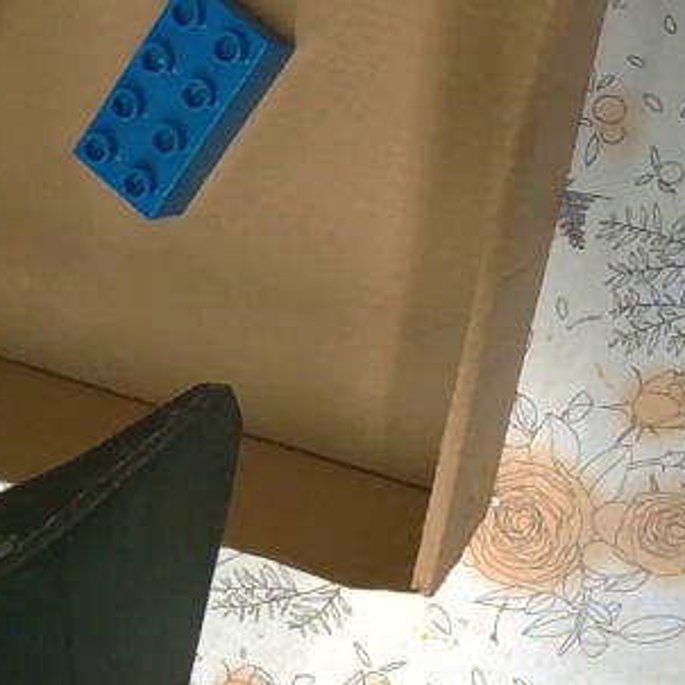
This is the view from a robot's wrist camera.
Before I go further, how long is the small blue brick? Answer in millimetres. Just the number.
65
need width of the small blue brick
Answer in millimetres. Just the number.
36
